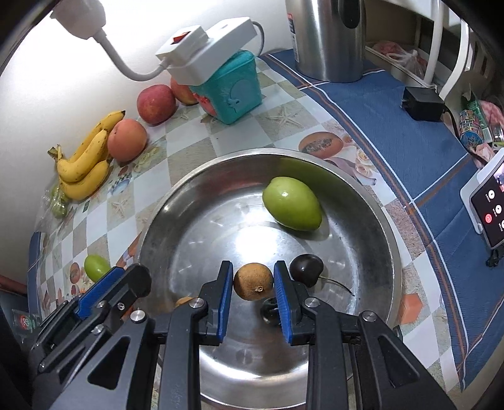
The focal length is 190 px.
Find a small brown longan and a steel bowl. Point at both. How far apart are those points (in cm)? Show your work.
Small brown longan: at (253, 281), depth ≈ 11.2 cm
Steel bowl: at (164, 205), depth ≈ 17.7 cm
Offset in the image plane ≈ 10.1 cm
Depth offset = 17.7 − 11.2 = 6.5 cm
Straight-line distance = √(offset in the image plane² + depth offset²) = √(10.1² + 6.5²) = 12.0 cm
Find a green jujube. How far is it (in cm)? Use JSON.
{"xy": [291, 203], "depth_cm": 14.4}
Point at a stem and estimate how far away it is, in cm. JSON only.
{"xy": [337, 283], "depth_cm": 14.2}
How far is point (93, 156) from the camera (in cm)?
23.9
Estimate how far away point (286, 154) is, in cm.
16.2
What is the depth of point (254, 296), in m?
0.114
